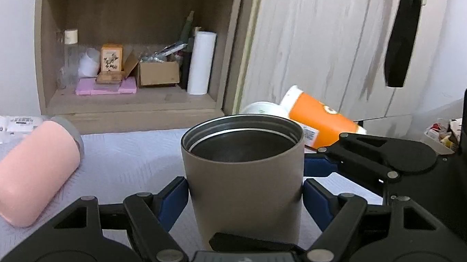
From the camera's view, which side of the pink tumbler at [33, 173] should you push, left or right, to slide it toward the taupe metal cup at [254, 168]? Answer: left
Which side of the pink tumbler at [33, 173], right or left in the image, would need padding to protect it from a sideways knock against the taupe metal cup at [254, 168]? Answer: right
If this photo were rotated 90 degrees clockwise, would the pale grey cloth at [120, 165] end up nearer the top or bottom? Answer: top
